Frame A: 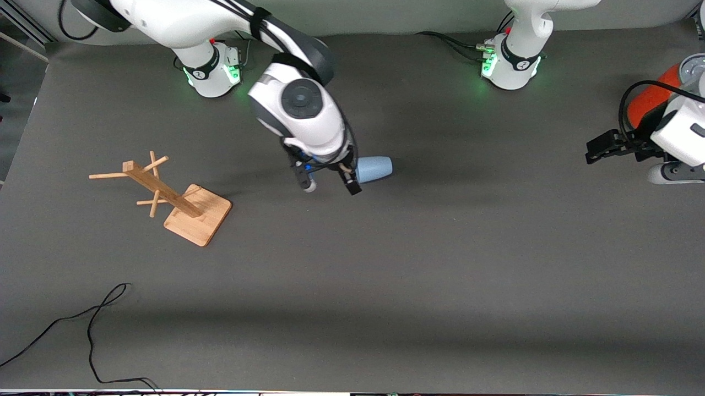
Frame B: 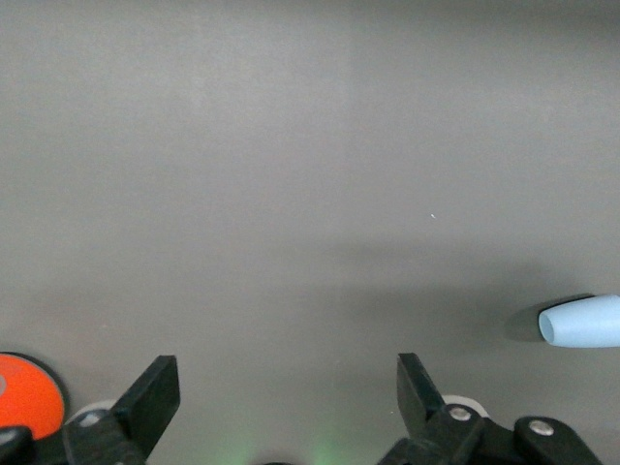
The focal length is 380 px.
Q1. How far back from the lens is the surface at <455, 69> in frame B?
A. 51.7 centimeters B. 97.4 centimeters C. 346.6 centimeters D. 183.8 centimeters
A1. A

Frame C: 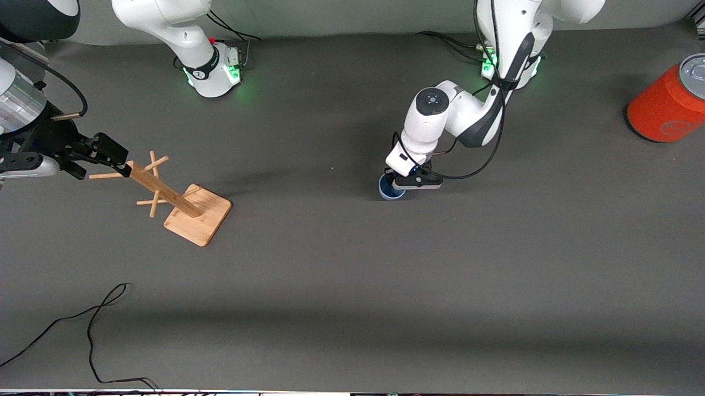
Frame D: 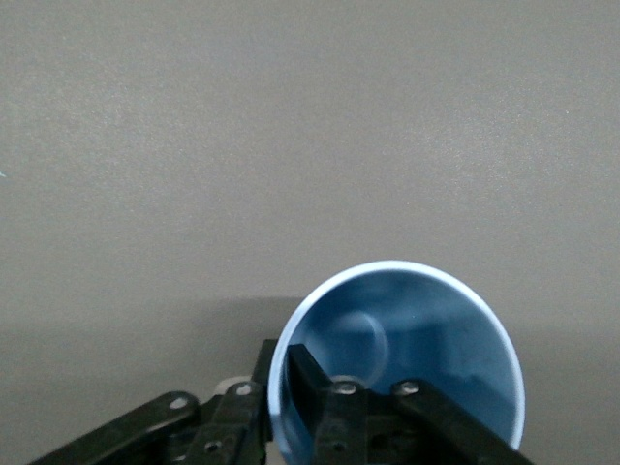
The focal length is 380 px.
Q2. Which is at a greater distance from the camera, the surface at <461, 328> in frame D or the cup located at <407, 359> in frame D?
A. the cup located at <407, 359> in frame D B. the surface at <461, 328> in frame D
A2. A

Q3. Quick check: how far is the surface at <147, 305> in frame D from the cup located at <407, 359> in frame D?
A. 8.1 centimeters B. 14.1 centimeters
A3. B

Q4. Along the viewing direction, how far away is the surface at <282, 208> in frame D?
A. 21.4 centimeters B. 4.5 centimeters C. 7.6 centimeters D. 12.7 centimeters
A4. A

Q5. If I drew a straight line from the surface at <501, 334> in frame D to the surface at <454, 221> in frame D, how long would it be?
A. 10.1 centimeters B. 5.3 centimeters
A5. A

